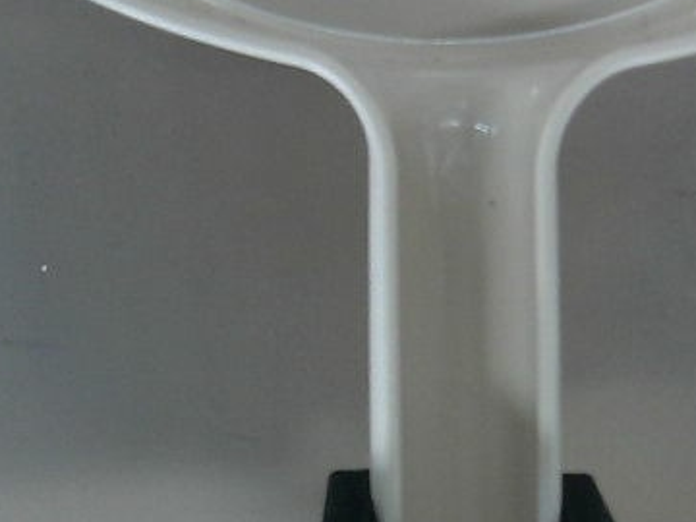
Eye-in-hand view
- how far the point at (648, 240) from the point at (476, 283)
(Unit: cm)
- 8.3 centimeters
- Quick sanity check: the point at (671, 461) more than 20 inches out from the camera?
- no
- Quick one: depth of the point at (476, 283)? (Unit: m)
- 0.153 meters
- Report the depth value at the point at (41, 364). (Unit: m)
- 0.217 meters
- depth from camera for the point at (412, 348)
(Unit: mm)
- 150 millimeters
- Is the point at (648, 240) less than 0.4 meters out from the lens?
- yes
